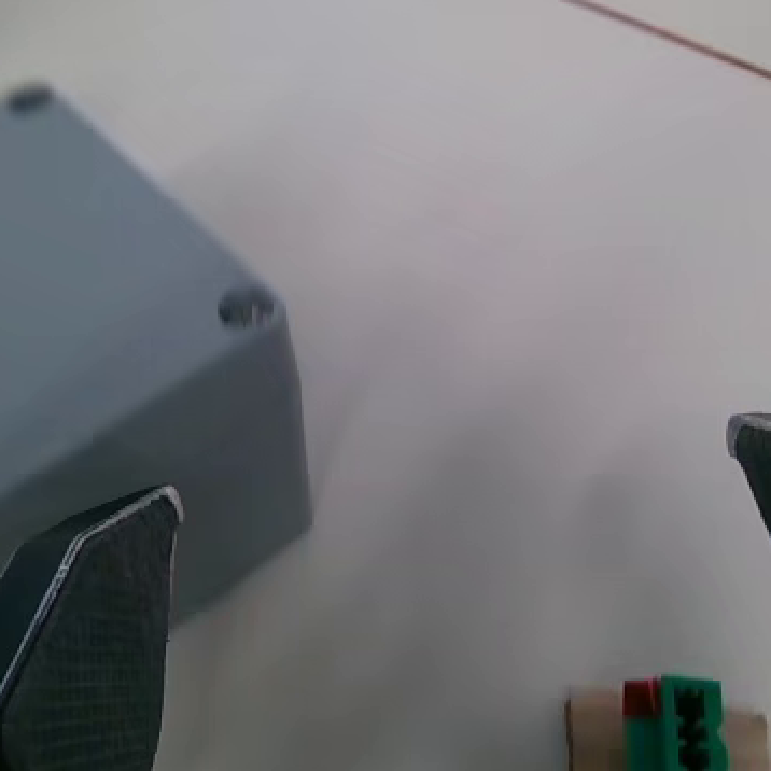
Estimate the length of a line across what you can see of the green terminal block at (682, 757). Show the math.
Physical size ≈ 1.4 cm
Opposite edges: (628, 760), (727, 755)
Apparent size = √((727 − 628)² + (760 − 755)²) = 99 px
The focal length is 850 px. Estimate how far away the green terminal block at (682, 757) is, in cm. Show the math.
Distance = focal length × physical size ÷ apparent size = 850 × 1.4 ÷ 99 = 12.0 cm
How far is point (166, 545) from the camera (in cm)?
10.6
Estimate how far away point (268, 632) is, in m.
0.14
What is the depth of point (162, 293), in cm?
10.8
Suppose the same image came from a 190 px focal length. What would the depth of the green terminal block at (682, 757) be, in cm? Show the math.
Distance = focal length × physical size ÷ apparent size = 190 × 1.4 ÷ 99 = 2.7 cm
